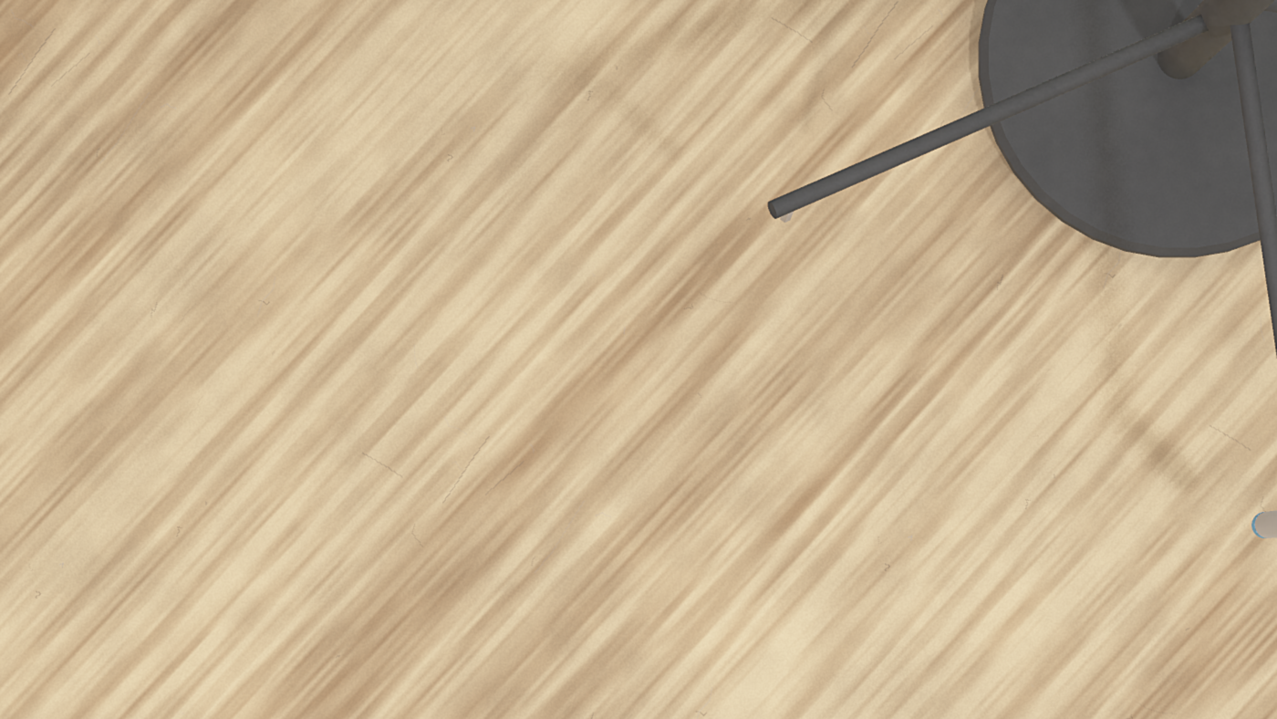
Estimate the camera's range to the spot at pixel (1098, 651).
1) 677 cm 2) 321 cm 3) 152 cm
3

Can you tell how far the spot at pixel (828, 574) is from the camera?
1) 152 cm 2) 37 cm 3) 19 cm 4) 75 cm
1

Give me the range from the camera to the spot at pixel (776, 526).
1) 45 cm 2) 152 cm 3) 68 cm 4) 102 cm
2

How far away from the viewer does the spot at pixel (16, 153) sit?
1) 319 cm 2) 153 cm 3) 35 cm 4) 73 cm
2

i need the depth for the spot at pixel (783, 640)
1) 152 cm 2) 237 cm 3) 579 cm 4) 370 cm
1

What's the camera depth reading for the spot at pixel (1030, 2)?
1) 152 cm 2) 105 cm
1

